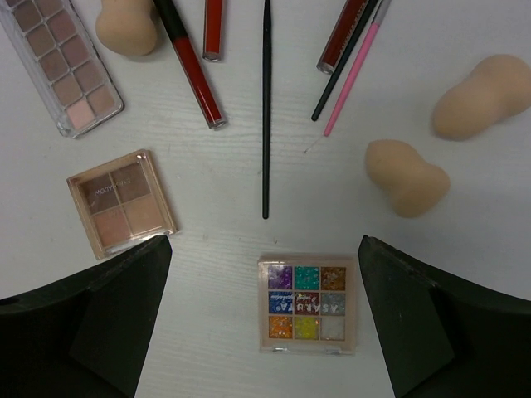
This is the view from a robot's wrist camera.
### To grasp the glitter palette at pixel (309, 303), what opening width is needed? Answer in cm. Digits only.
7

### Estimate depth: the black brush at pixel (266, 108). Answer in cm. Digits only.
23

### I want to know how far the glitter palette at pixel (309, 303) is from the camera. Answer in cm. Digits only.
24

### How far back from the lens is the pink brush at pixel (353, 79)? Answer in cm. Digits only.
22

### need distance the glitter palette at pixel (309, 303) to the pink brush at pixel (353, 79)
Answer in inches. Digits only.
6

